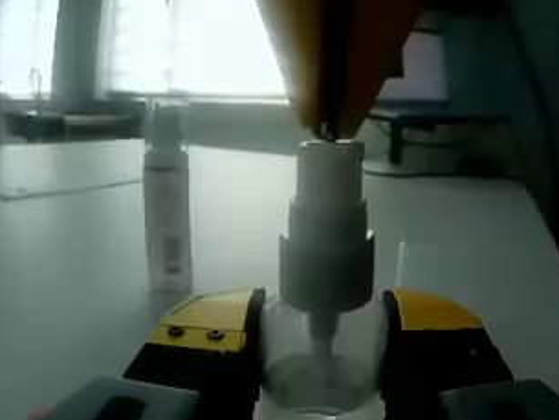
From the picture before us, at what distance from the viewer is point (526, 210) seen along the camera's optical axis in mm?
427

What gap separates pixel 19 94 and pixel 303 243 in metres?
3.56

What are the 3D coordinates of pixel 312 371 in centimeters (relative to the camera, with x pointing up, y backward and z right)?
(-4.0, -9.0, 0.7)

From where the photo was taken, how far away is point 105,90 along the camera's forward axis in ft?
6.85

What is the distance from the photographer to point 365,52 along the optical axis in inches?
3.22

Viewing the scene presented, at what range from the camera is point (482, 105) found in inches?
41.49

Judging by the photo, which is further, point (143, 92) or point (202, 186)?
point (143, 92)

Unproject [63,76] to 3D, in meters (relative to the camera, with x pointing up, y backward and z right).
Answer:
(0.830, -2.259, -1.506)

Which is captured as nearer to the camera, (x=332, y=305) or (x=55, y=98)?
(x=332, y=305)

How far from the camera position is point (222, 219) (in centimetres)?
42.5

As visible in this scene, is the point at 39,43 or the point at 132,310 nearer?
the point at 132,310

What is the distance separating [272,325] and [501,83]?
3.946 feet

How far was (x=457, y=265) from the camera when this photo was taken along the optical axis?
0.28m

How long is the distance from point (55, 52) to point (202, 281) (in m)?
2.79

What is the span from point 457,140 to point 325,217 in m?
1.12

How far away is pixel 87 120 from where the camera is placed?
164.0 centimetres

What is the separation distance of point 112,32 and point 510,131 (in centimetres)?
215.6

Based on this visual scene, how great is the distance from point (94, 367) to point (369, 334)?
0.13 m

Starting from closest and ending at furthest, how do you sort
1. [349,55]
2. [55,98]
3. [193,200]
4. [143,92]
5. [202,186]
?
[349,55]
[193,200]
[202,186]
[143,92]
[55,98]

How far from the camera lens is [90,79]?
6.900 feet

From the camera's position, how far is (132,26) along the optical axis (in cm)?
191.3

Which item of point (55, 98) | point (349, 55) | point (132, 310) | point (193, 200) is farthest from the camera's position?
point (55, 98)

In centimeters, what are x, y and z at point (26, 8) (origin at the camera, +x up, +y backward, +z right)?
(161.9, -258.0, -231.7)
